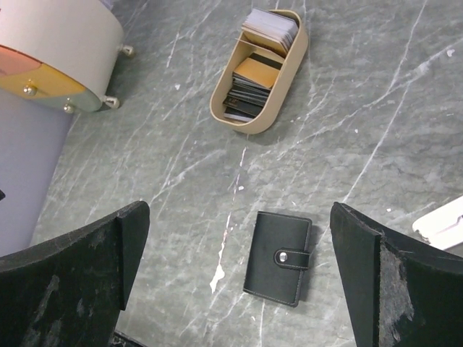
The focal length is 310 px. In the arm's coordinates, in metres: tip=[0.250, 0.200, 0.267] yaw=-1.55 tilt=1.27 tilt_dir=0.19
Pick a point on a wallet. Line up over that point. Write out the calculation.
Wallet: at (278, 263)
Going straight down, the gripper lands at: (353, 257)
Offset right in the image ≈ -0.084 m
Offset up in the image ≈ -0.004 m
Image right, in the arm's axes = (cos(yaw), sin(yaw)) = (cos(-1.55), sin(-1.55)) = (0.021, -1.000)
Image up, in the arm's axes = (-sin(yaw), cos(yaw)) = (1.000, 0.021)
Move = offset right × image right + offset up × image up = -0.084 × (0.021, -1.000) + (-0.004) × (1.000, 0.021) = (-0.006, 0.084) m
Target = tip + move = (0.250, 0.200) + (-0.006, 0.084) = (0.244, 0.284) m
Length of the move = √((-0.006)² + 0.084²) = 0.084 m
Lined up before moving (within 0.02 m)? 0.084 ≥ 0.02, so no
